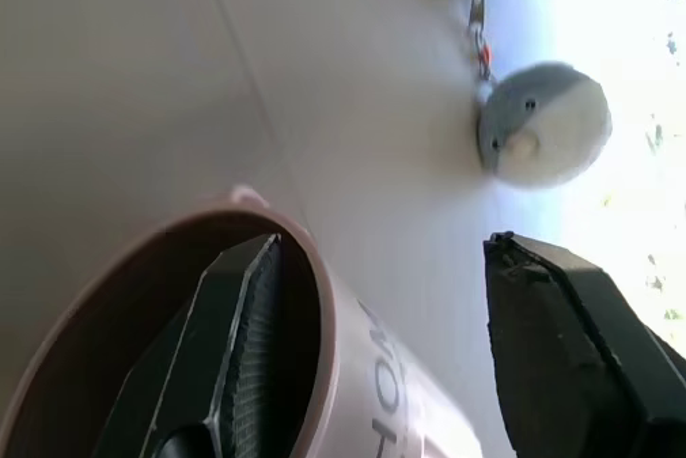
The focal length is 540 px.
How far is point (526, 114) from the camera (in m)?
0.32
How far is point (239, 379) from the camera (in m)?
0.07
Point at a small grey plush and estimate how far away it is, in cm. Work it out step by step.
Location: (544, 118)
Opposite edges: (480, 146), (606, 104)
Apparent size = √((606 − 480)² + (146 − 104)²) = 133 px
Real size ≈ 7.6 cm
Depth = focal length × real size ÷ apparent size = 540 × 7.6 ÷ 133 = 30.9 cm
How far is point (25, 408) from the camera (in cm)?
9.3
